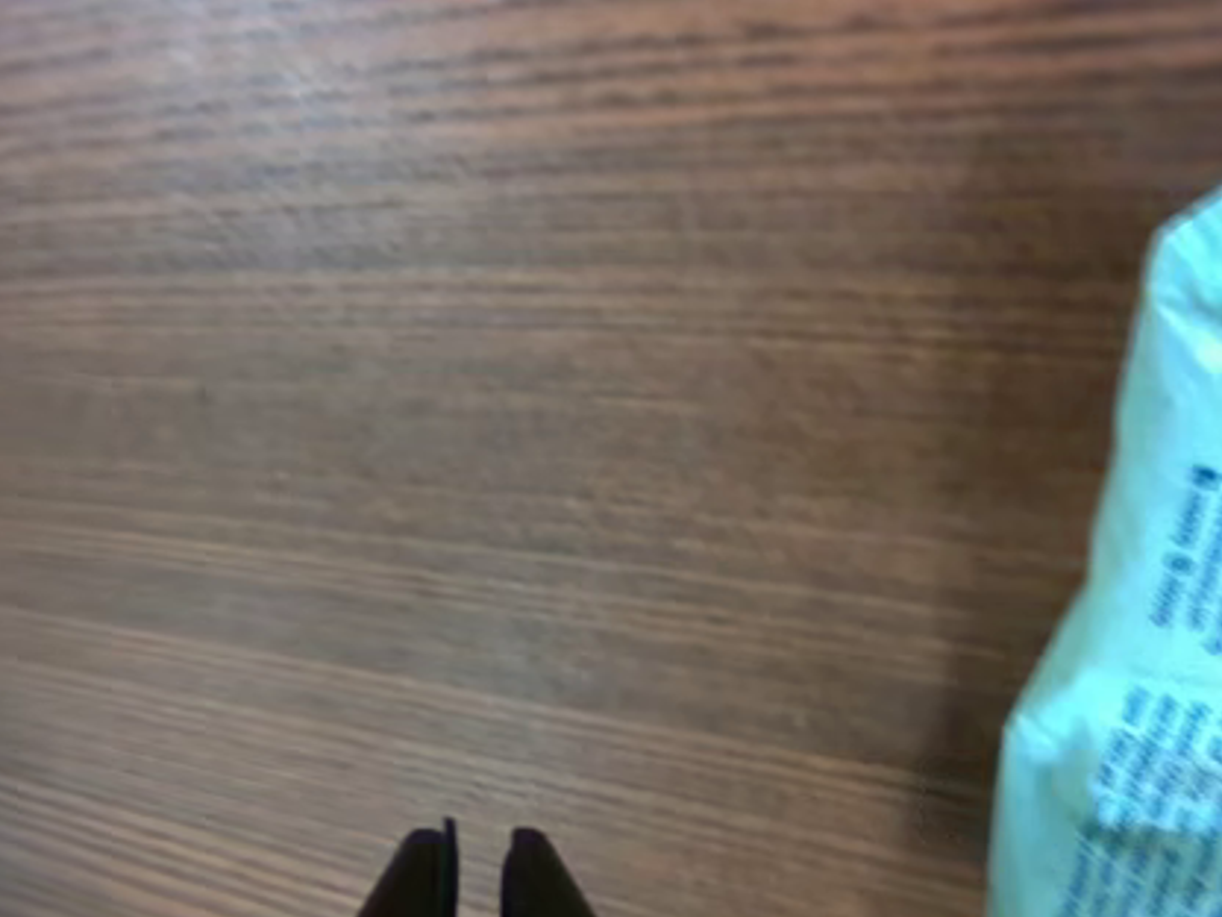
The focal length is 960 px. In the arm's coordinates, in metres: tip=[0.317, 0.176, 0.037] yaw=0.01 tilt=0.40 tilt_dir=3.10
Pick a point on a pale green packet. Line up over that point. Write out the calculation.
Pale green packet: at (1208, 844)
Going straight down, the gripper lands at: (611, 643)
Gap right in the picture ≈ 0.066 m
Gap up in the picture ≈ 0.003 m
Picture right, in the arm's axes = (cos(yaw), sin(yaw)) = (cos(0.01), sin(0.01)) = (1.000, 0.010)
Picture up, in the arm's axes = (-sin(yaw), cos(yaw)) = (-0.010, 1.000)
Move = gap right × picture right + gap up × picture up = 0.066 × (1.000, 0.010) + 0.003 × (-0.010, 1.000) = (0.066, 0.004) m
Goal = tip + move = (0.317, 0.176) + (0.066, 0.004) = (0.383, 0.180) m
Distance to move = √(0.066² + 0.004²) = 0.066 m
Lined up to begin with (within 0.02 m)? 0.066 ≥ 0.02, so no
